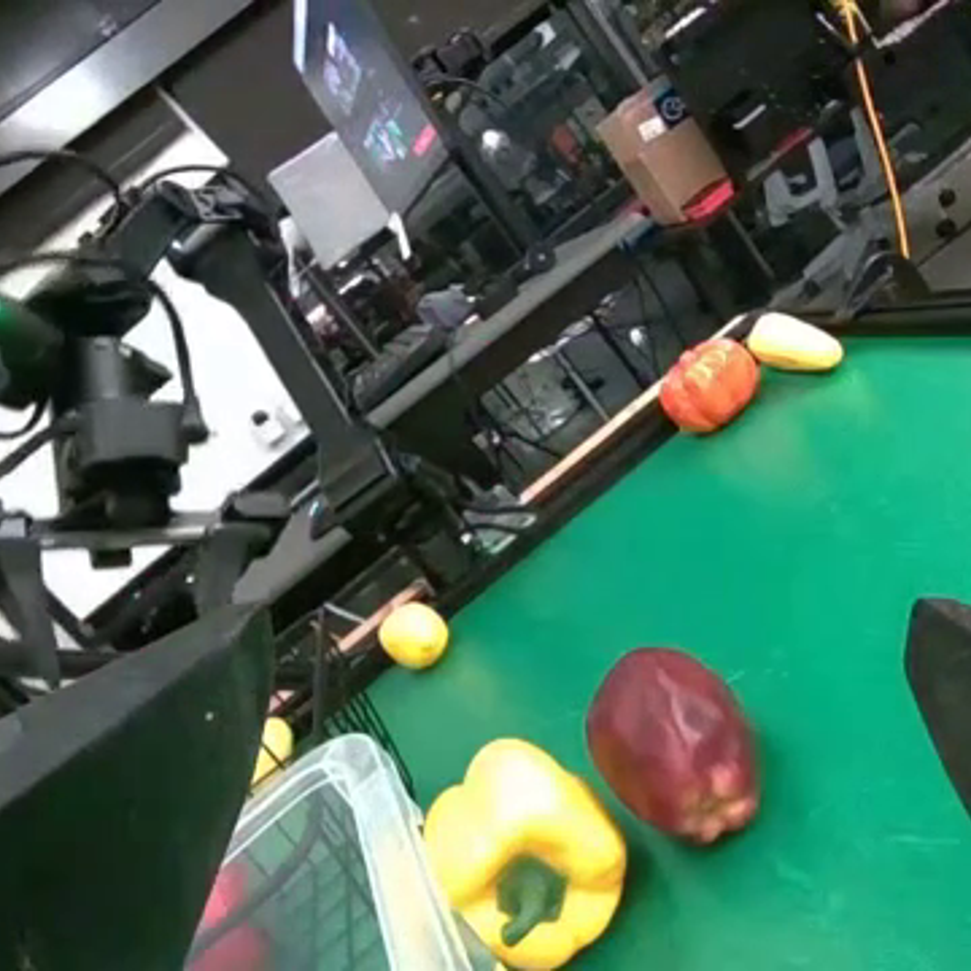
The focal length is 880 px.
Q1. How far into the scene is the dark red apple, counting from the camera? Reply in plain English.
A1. The dark red apple sits 32.8 cm from the camera.

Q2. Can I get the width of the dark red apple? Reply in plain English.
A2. Measured across, the dark red apple comes to 7.9 cm.

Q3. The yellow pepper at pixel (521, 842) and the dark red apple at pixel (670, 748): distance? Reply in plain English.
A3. The Euclidean distance from the yellow pepper to the dark red apple measures 6.5 cm.

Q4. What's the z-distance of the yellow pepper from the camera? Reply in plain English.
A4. The yellow pepper appears at a camera distance of 32.4 cm.

